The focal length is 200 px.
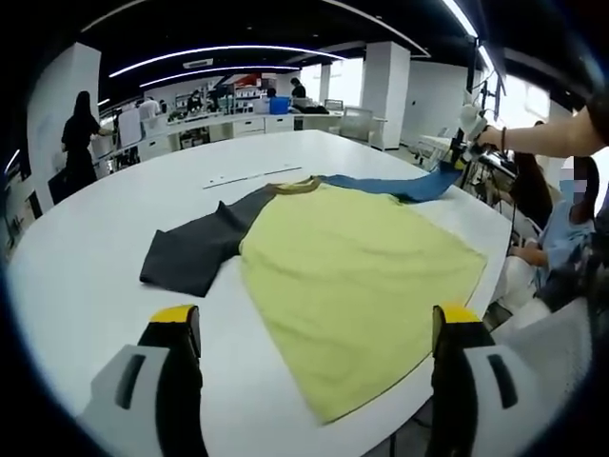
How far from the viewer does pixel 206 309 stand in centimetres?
20.0

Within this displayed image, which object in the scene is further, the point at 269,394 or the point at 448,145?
the point at 448,145

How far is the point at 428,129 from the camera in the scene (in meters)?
3.711

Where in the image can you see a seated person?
[567,228]

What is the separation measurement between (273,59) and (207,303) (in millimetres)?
6982

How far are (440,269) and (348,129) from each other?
9.433ft

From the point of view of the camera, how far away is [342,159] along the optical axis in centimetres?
67.7

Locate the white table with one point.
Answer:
(86, 257)

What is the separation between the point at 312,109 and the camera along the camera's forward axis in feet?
8.371

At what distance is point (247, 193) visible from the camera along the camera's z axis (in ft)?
1.451

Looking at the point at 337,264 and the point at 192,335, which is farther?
the point at 337,264

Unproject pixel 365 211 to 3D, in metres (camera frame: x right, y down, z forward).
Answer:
(0.100, -0.026, 0.379)

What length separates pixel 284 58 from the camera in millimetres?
4668

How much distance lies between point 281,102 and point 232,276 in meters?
2.632

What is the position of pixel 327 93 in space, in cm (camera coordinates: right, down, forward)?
(40.9, -385.7, 499.2)

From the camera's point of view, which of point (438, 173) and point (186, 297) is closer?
point (186, 297)

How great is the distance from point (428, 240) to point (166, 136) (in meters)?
2.446

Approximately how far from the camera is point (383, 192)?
17.85 inches

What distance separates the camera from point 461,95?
2707 millimetres
